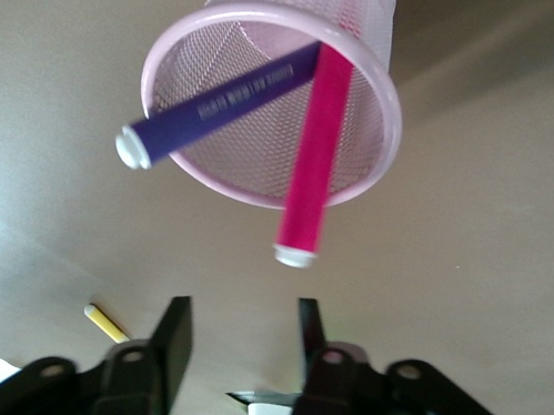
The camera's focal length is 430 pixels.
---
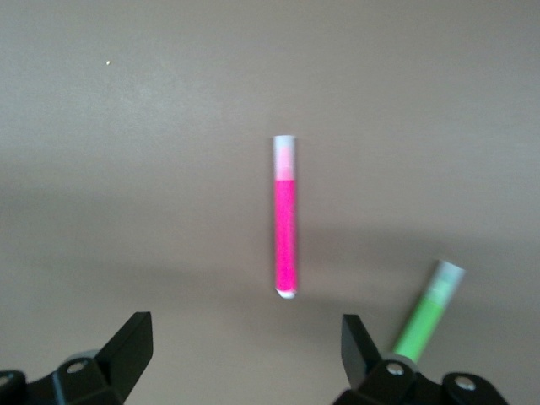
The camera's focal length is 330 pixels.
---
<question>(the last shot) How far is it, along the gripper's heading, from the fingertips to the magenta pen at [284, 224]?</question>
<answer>In the gripper's forward direction, the gap from the tips to the magenta pen at [284, 224] measures 0.105 m.</answer>
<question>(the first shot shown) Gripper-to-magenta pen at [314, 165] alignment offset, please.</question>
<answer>The gripper is lined up with the magenta pen at [314, 165] once it moves 0.024 m to the right and 0.061 m up.</answer>
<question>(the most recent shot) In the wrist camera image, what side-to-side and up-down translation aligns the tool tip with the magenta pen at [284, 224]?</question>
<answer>To line the gripper up with the magenta pen at [284, 224], it should move 0.022 m to the right and 0.031 m up.</answer>
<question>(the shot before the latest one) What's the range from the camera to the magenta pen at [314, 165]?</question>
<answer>The z-distance from the camera to the magenta pen at [314, 165] is 0.149 m.</answer>
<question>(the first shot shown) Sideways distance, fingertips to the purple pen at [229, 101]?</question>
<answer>In the left-right direction, the purple pen at [229, 101] is displaced from the claw by 0.005 m to the left.</answer>
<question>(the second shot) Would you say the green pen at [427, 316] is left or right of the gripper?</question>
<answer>Relative to my fingers, the green pen at [427, 316] is on my right.</answer>
